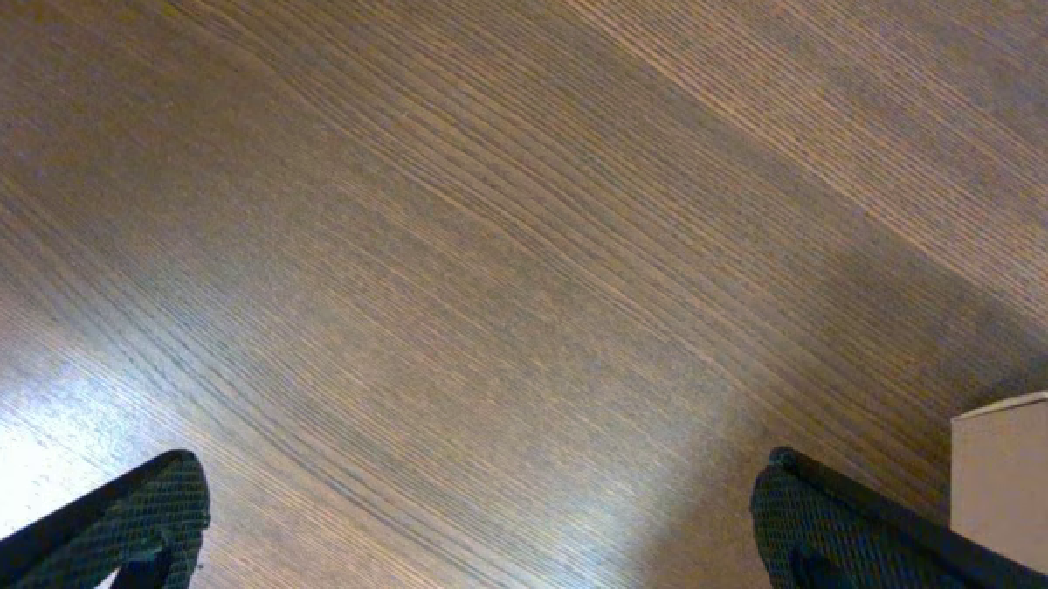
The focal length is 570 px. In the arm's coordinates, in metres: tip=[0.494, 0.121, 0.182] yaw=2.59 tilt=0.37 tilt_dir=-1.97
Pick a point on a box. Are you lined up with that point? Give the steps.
Box: at (999, 434)
Spot straight below the gripper: (512, 306)
Gap right in the picture: about 0.208 m
Gap up in the picture: about -0.046 m
Picture right, in the arm's axes = (cos(yaw), sin(yaw)) = (cos(2.59), sin(2.59)) = (-0.852, 0.524)
Picture up, in the arm's axes = (-sin(yaw), cos(yaw)) = (-0.524, -0.852)
Move = gap right * picture right + gap up * picture up = 0.208 * (-0.852, 0.524) + (-0.046) * (-0.524, -0.852) = (-0.153, 0.148) m
Target = tip + move = (0.494, 0.121) + (-0.153, 0.148) = (0.341, 0.269) m
Length of the move = sqrt((-0.153)^2 + 0.148^2) = 0.213 m
Lined up (within 0.02 m)? 0.213 >= 0.02, so no
